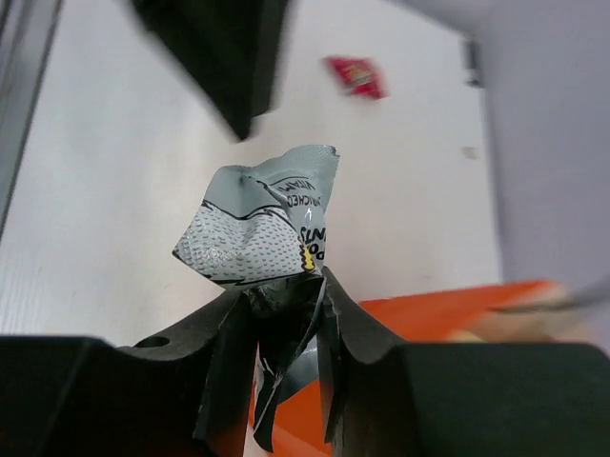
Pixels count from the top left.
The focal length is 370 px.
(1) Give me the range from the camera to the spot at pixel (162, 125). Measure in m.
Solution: 0.456 m.
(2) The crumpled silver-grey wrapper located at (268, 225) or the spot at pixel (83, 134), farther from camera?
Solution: The spot at pixel (83, 134).
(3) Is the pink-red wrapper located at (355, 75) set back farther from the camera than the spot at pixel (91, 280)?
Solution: Yes.
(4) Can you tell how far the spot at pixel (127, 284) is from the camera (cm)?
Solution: 39.9 cm.
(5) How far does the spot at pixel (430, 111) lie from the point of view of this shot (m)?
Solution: 0.673 m.
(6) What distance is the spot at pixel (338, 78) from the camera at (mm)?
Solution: 595 mm.
